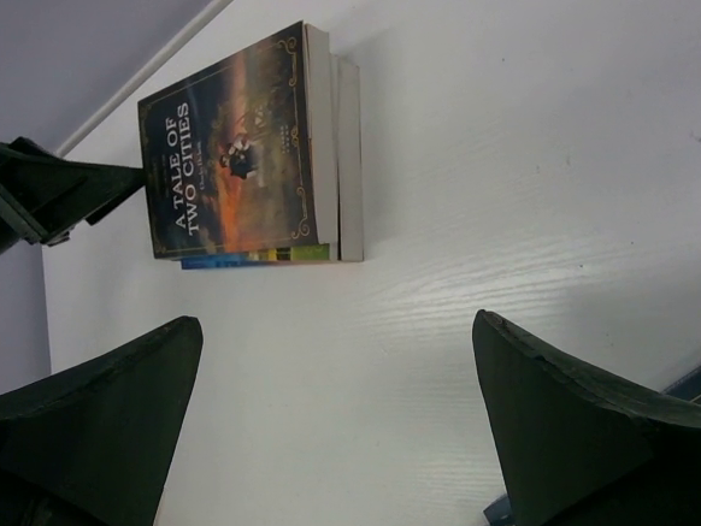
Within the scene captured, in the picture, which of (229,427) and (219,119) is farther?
(229,427)

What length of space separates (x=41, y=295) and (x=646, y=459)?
91.9cm

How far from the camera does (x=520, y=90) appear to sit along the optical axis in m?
0.276

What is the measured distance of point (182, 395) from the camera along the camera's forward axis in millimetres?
133

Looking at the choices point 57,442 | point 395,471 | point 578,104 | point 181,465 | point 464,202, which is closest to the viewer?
point 57,442

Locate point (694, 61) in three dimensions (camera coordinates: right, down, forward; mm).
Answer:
(163, -95, 222)

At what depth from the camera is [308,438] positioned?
0.383 metres

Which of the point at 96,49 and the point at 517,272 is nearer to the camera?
the point at 517,272

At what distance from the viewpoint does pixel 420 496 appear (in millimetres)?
315

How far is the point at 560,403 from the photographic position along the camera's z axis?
8.7cm

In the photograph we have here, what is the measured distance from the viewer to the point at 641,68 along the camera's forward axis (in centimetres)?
23.6

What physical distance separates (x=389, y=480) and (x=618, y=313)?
190 millimetres

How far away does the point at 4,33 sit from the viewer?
0.483 meters

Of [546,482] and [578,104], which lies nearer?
[546,482]

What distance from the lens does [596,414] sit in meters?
0.074

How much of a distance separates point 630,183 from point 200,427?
0.435m

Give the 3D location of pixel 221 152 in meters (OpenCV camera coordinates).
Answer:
(-0.099, -0.085, 0.363)

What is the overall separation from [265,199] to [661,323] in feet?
0.813

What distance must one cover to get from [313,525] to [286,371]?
12.4 cm

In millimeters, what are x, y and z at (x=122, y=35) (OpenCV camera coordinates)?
(-250, -249, 517)

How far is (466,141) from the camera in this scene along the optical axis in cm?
29.8

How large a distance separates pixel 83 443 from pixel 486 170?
0.258 metres

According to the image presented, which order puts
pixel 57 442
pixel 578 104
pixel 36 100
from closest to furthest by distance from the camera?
pixel 57 442 → pixel 578 104 → pixel 36 100
